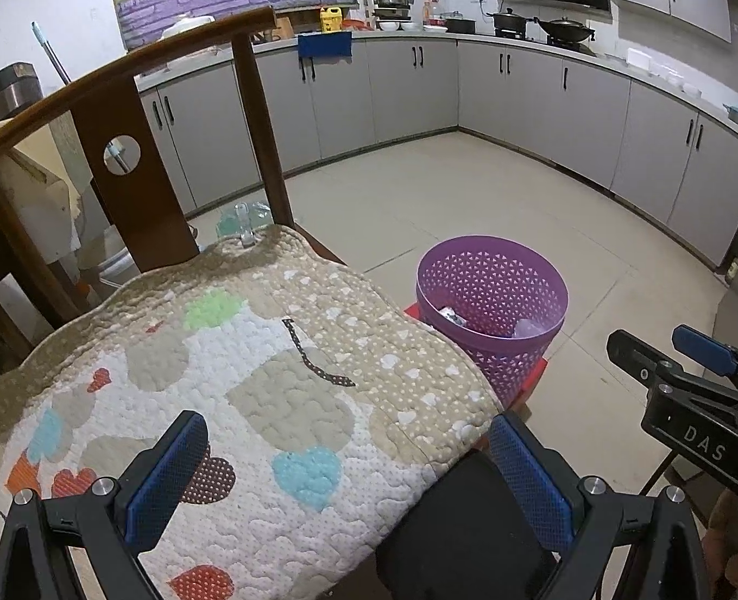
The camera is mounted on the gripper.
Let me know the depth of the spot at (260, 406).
Around 29.2 cm
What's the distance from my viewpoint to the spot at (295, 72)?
Around 135.7 cm
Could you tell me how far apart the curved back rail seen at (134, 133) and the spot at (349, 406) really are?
Around 40.8 cm
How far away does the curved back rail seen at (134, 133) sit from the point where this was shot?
Around 30.1 cm
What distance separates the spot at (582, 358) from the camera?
Around 78.8 cm
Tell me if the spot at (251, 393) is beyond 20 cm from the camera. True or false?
True
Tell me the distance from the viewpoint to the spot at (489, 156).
Around 183.9 cm
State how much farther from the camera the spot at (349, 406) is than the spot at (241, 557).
Around 9.4 cm
